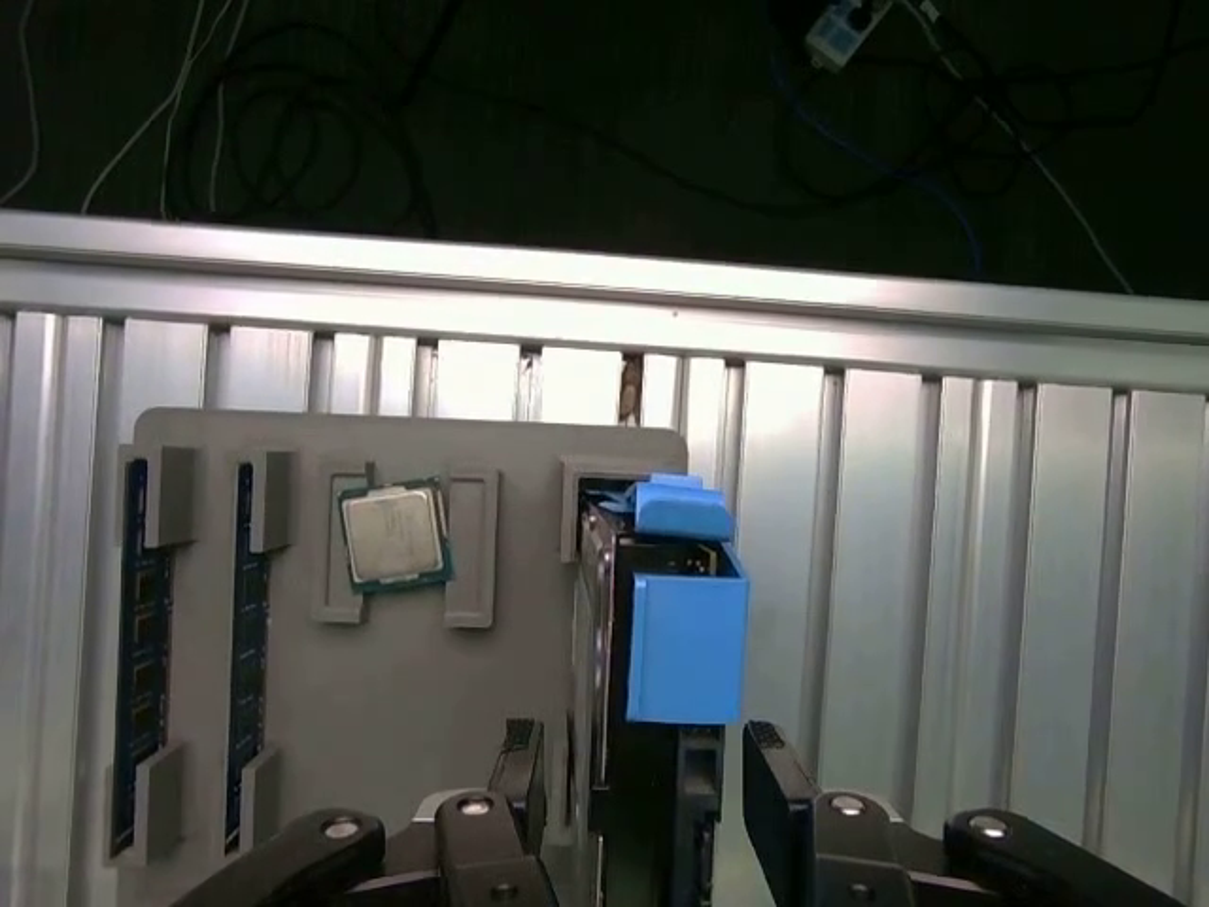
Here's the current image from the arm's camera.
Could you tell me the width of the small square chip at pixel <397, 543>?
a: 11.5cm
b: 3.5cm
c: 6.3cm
b
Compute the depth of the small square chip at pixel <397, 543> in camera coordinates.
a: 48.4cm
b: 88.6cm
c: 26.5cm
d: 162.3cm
c
